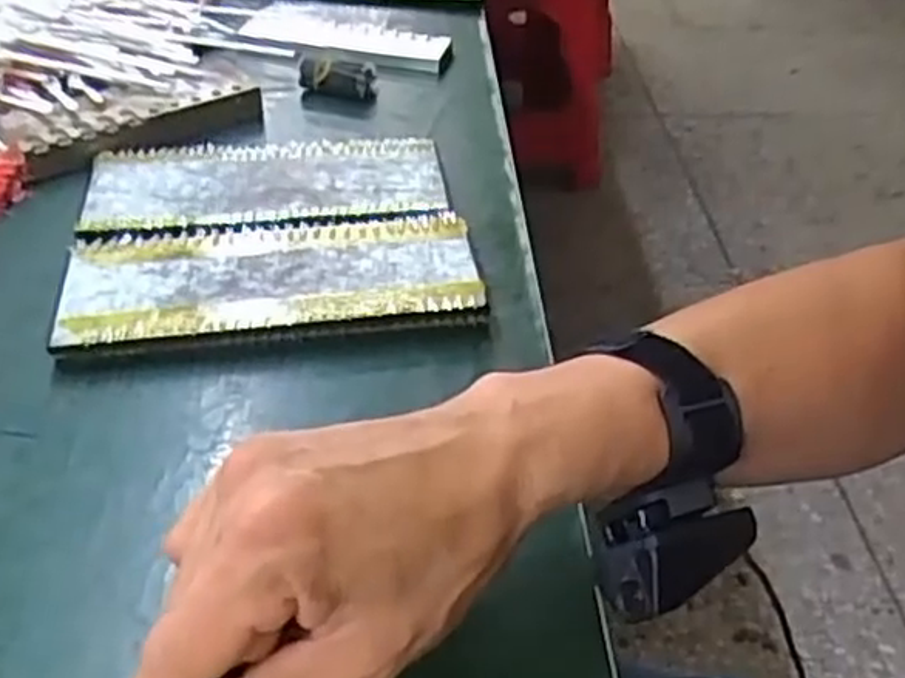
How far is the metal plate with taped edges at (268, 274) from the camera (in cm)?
50.4
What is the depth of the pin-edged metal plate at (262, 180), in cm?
58.1
